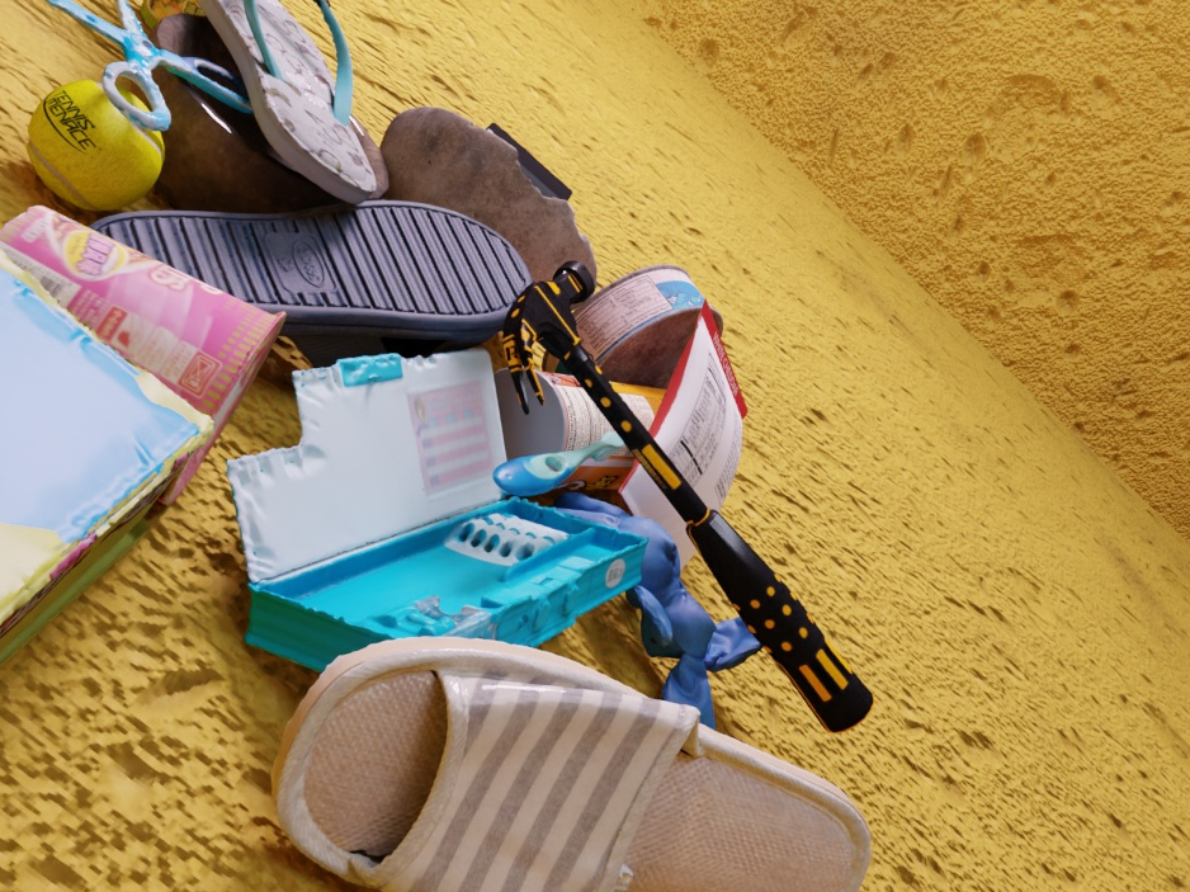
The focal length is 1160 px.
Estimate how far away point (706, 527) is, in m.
0.631
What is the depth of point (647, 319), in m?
0.824
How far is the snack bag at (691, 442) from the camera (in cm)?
76.0
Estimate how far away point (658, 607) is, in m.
0.656
